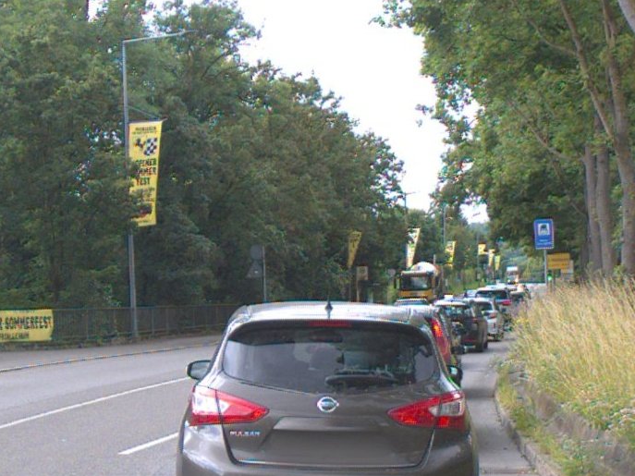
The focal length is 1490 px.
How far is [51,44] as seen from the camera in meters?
49.7

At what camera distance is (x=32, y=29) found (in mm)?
55064

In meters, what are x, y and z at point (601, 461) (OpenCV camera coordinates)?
(2.29, 1.73, 12.17)

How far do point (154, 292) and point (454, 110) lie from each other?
2045cm

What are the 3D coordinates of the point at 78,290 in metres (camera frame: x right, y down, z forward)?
(-7.98, 1.66, 49.35)

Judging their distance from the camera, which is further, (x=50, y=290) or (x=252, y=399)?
(x=50, y=290)

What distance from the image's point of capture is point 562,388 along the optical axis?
55.5ft

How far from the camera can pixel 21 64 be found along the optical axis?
50277mm

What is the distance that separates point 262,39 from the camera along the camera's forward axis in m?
70.6

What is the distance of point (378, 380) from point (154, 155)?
45.7 metres

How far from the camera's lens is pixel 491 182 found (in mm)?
60316

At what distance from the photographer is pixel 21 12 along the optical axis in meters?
56.3

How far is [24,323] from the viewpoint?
149ft

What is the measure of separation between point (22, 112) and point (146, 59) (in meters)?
9.90

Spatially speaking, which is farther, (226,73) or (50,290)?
(226,73)

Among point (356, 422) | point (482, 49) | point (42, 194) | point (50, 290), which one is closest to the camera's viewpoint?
point (356, 422)

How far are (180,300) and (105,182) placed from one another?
16.3 meters

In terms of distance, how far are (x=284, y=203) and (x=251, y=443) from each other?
6522cm

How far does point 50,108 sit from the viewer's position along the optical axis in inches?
1930

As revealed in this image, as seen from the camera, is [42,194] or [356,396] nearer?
[356,396]

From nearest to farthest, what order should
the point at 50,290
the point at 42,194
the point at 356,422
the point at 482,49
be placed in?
the point at 356,422 < the point at 482,49 < the point at 42,194 < the point at 50,290

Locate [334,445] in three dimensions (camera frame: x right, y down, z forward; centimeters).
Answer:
(9, 108, 814)

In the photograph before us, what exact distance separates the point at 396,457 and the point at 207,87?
63296mm
